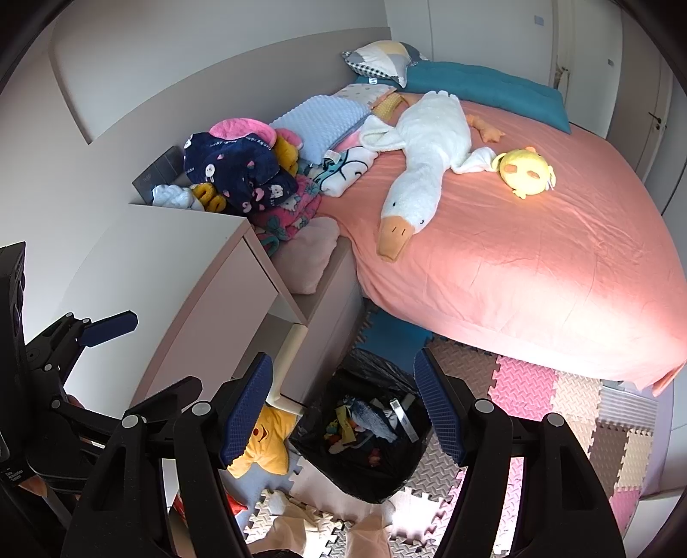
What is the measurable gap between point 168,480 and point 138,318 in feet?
0.90

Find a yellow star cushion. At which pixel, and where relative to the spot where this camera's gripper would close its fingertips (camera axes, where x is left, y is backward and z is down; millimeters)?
(264, 447), offset (271, -625, 504)

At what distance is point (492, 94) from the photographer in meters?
1.05

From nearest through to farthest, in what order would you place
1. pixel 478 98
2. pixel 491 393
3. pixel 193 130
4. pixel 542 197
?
1. pixel 193 130
2. pixel 542 197
3. pixel 491 393
4. pixel 478 98

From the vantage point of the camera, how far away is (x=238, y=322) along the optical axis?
1.277 feet

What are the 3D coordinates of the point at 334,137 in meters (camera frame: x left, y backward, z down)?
(0.029, -0.745, -0.483)

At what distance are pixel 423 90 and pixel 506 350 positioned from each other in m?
1.47

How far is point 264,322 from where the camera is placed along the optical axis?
624 mm

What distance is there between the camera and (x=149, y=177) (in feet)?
1.75

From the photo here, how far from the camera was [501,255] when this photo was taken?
1.910 ft

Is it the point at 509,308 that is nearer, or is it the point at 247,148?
the point at 247,148

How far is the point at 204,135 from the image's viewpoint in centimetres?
54.6

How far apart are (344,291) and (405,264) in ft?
0.66

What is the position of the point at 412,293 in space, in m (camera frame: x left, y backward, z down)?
(-0.209, -0.773, 0.014)

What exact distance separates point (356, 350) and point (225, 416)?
27.66 inches

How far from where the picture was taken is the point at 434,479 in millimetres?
672

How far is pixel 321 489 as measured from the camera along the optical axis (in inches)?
28.19

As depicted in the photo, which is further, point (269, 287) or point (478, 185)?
point (478, 185)
